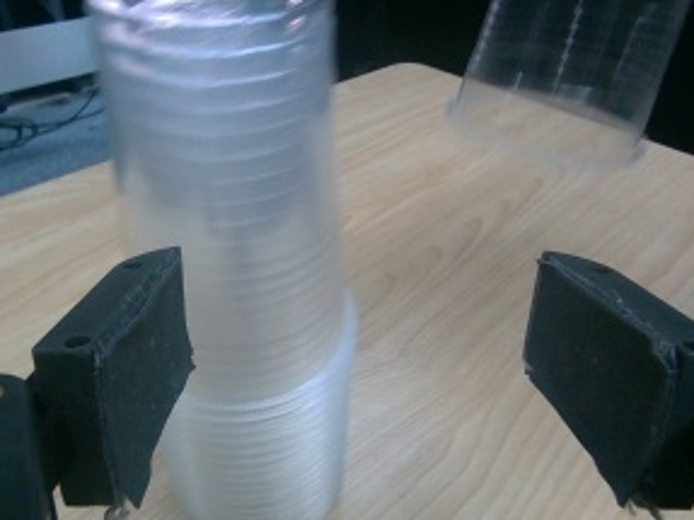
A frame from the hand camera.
Q1. Can you tell how far the surface at (453, 289) is from the camera?
A1. That's 12.6 inches.

Q2. Give the depth of the surface at (51, 216) relative to the camera.
A2. Close to 14.0 inches.

Q3. Looking at this photo, what's the depth of the surface at (438, 218)?
A3. The surface at (438, 218) sits about 14.9 inches away.

Q4. Is the surface at (351, 177) further away from the camera than the surface at (66, 156)? True or false?
A4. False.

Q5. how far apart the surface at (51, 216) and the surface at (351, 177)
A5. I get 8.7 inches.

Q6. What's the z-distance of the surface at (475, 281) from the camera?
A6. About 12.8 inches.

Q7. I'd like the distance from the camera to the surface at (315, 414).
A7. Roughly 6.3 inches.

